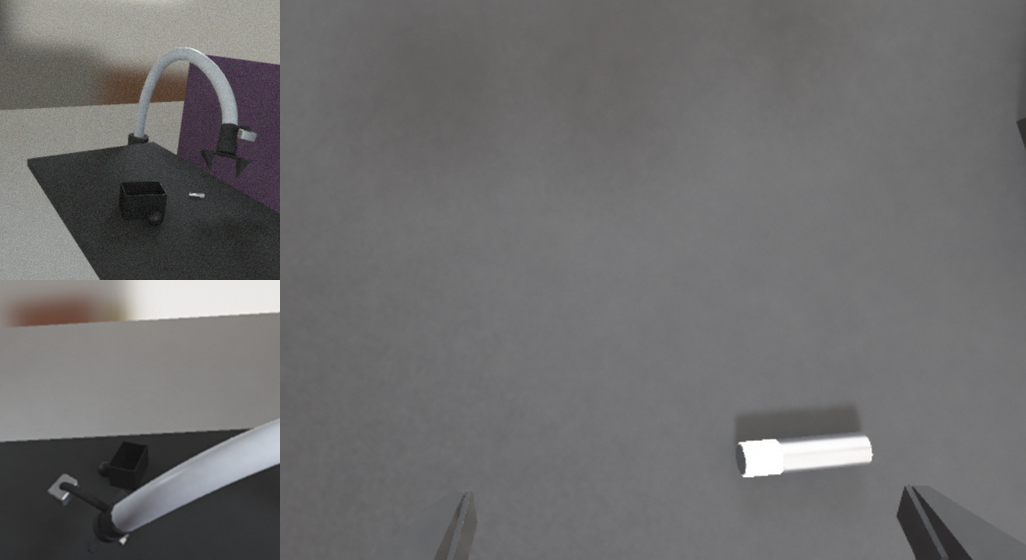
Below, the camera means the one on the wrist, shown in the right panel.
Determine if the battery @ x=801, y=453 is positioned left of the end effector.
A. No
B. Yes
A

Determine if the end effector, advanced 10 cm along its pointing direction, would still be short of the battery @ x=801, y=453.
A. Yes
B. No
B

